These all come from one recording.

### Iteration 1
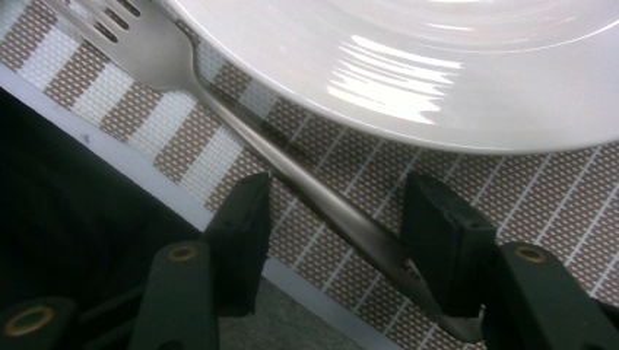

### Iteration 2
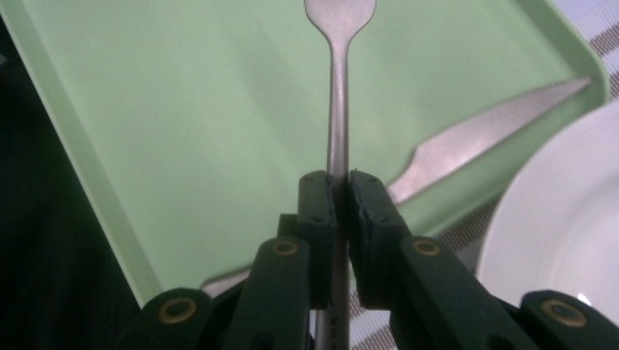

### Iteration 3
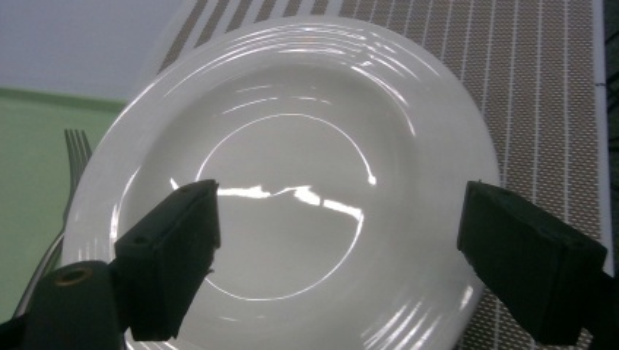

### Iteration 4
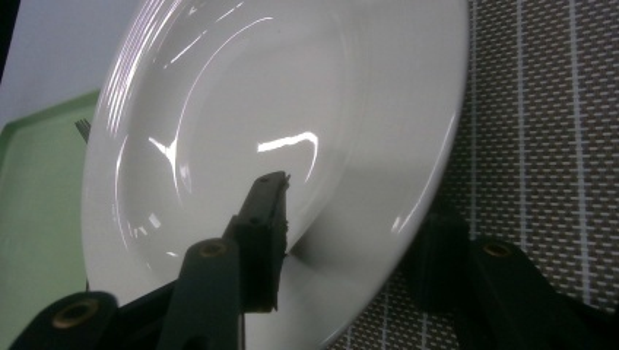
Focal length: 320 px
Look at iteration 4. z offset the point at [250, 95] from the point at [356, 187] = 64 millimeters
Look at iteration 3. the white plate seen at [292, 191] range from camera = 172 millimeters
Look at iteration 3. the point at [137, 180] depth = 179 millimeters
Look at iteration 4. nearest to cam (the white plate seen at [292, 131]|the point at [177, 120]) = The white plate seen at [292, 131]
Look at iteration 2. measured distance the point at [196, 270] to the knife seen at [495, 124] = 183 millimeters
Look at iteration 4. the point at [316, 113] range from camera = 135 millimeters
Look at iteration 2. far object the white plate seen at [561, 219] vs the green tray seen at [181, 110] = The green tray
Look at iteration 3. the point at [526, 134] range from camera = 156 millimeters
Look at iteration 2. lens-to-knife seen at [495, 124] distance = 171 millimeters
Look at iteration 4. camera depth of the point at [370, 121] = 99 millimeters
